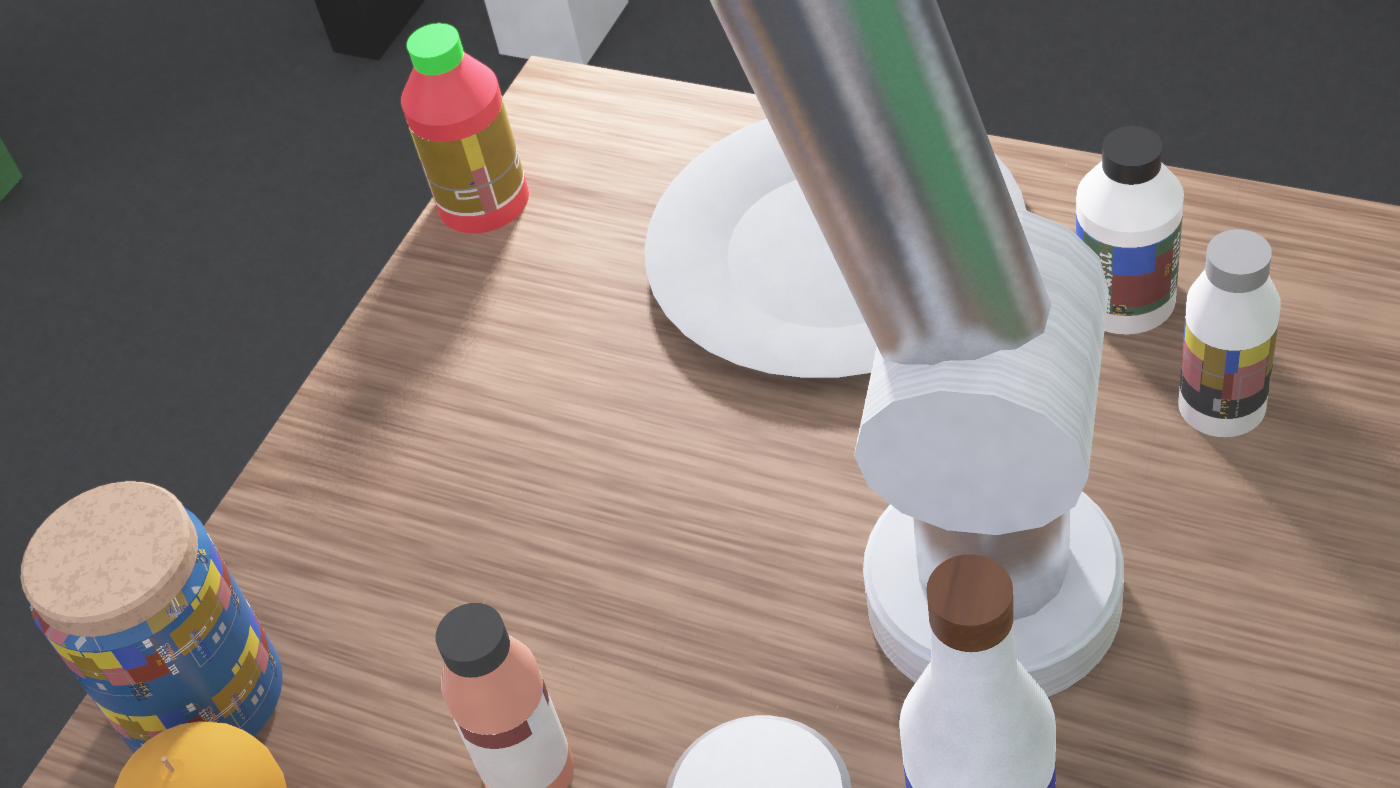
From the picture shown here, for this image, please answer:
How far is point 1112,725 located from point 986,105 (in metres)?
1.760

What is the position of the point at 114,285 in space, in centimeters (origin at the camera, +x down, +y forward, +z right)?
(-14.9, 253.8, -80.2)

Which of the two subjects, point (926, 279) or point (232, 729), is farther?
point (232, 729)

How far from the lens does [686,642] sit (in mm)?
926

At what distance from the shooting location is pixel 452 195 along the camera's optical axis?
3.667 ft

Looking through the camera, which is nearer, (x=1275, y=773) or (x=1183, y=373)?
(x=1275, y=773)

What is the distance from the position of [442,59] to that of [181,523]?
338mm

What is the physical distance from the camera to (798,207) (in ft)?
3.638

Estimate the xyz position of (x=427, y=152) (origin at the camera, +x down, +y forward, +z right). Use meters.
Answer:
(-0.143, 1.096, -0.161)

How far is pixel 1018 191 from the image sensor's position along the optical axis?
3.525 ft

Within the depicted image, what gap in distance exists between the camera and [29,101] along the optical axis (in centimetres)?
283.5

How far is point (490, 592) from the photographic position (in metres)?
0.963

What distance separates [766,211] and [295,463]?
1.028 feet

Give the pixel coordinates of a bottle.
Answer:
[1229,337]

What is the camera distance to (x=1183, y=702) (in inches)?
34.07

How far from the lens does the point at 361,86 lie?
274.3 centimetres

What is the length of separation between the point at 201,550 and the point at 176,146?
198.1 cm

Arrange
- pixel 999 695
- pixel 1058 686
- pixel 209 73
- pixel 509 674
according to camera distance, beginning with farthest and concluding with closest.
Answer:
pixel 209 73 → pixel 1058 686 → pixel 509 674 → pixel 999 695
